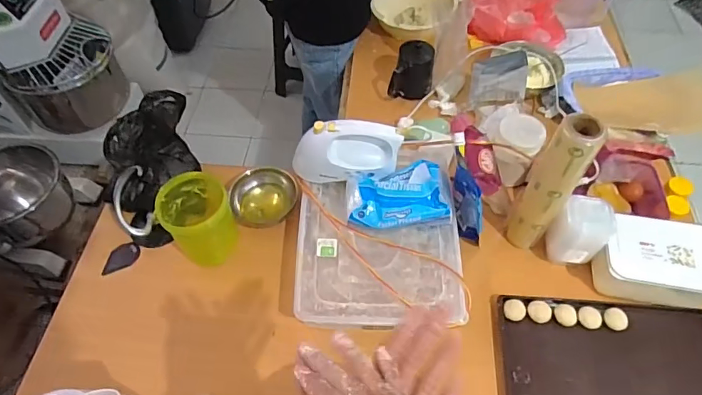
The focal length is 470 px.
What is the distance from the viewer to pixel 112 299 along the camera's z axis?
2.714 ft

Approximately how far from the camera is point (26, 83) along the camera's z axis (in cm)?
146.9

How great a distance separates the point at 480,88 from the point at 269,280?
0.601 m

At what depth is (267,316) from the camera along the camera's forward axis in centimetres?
82.6

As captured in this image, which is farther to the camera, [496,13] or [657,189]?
[496,13]

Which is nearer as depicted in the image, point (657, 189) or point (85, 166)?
point (657, 189)

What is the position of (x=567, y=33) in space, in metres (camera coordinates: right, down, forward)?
(0.581, -0.439, 1.256)

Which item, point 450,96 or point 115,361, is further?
point 450,96

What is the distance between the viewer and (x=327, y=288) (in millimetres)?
792

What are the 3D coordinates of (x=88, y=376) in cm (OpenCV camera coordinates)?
(-41.6, 28.3, 74.1)

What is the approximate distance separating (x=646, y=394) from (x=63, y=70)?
1.760 meters

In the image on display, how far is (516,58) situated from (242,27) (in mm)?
1656

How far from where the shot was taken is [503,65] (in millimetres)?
1014

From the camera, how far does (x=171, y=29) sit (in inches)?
83.43

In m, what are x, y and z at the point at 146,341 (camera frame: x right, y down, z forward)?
(-0.344, 0.243, 0.789)

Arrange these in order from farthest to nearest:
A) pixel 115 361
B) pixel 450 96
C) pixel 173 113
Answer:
1. pixel 450 96
2. pixel 173 113
3. pixel 115 361

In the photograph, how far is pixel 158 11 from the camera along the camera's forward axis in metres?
2.047

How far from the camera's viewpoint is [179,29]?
215.0cm

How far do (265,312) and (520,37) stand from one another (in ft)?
3.096

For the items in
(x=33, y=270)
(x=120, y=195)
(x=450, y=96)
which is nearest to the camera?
(x=120, y=195)

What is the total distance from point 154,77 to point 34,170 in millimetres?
670

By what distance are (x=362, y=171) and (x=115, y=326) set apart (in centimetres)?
50.6

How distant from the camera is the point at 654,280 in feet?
2.594
